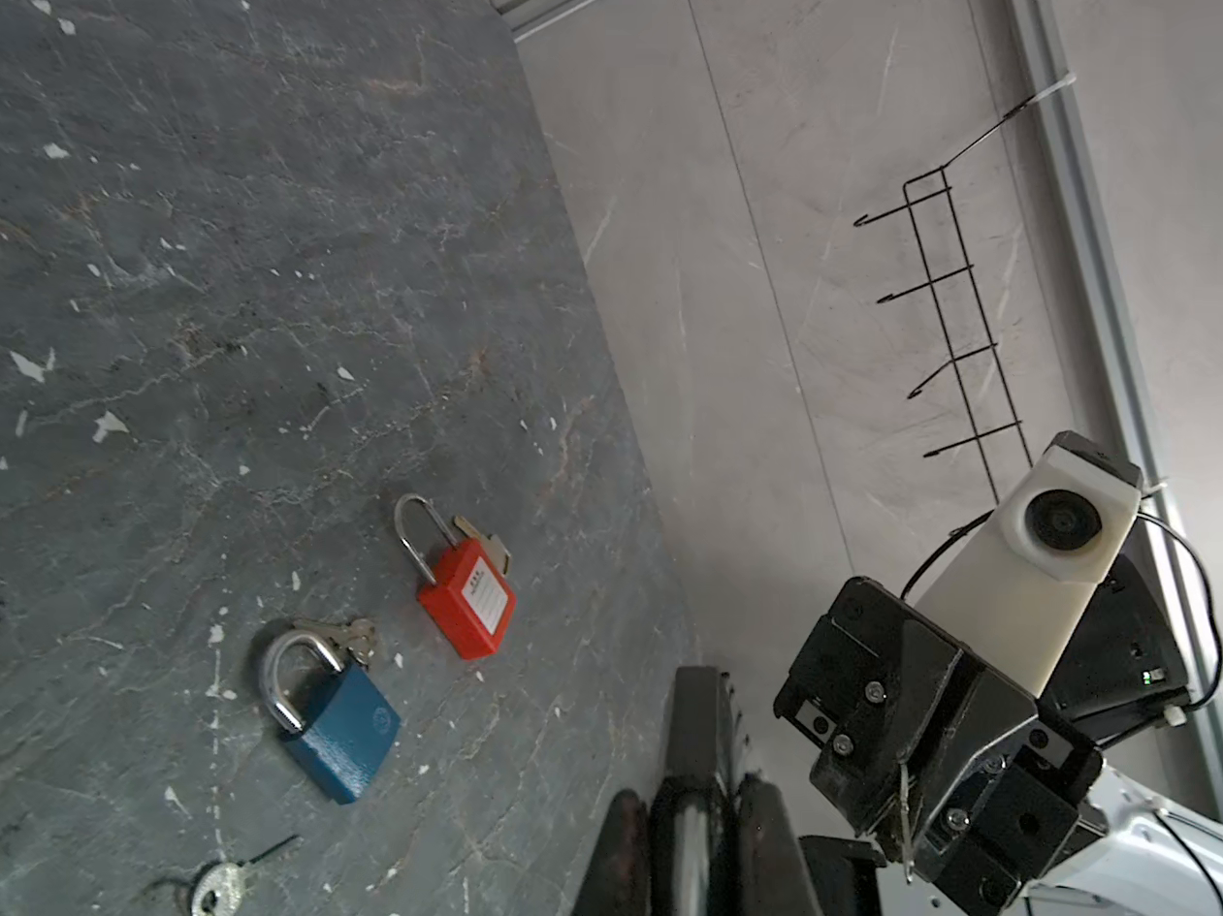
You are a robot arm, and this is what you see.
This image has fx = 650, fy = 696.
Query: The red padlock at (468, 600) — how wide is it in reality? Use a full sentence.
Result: The true width of the red padlock at (468, 600) is 0.039 m.
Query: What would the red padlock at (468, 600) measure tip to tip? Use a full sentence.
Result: The length of the red padlock at (468, 600) is about 0.085 m.
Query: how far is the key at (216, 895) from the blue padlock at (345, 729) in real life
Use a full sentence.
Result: The 3D distance between the blue padlock at (345, 729) and the key at (216, 895) comes to 0.058 m.
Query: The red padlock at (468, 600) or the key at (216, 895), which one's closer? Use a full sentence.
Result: Of the key at (216, 895) and the red padlock at (468, 600), the camera is closer to the key.
